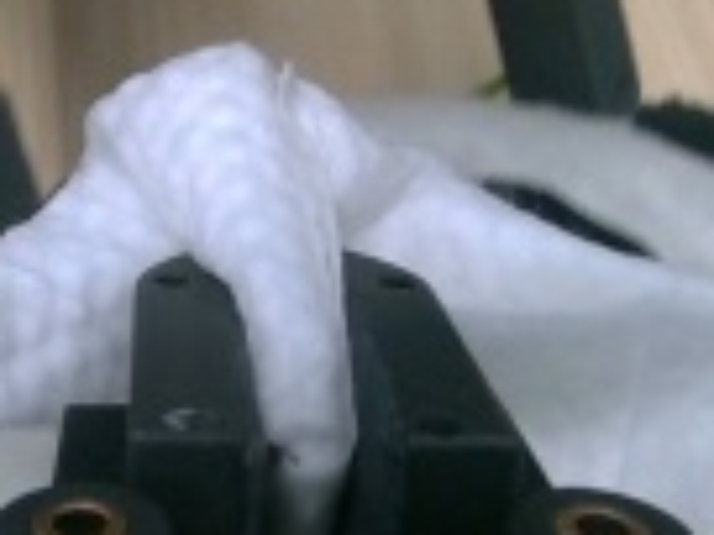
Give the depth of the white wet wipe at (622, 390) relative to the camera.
4.6 in
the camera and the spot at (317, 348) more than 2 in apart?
yes
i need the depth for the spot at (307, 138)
4.7 in
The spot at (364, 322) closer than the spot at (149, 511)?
no
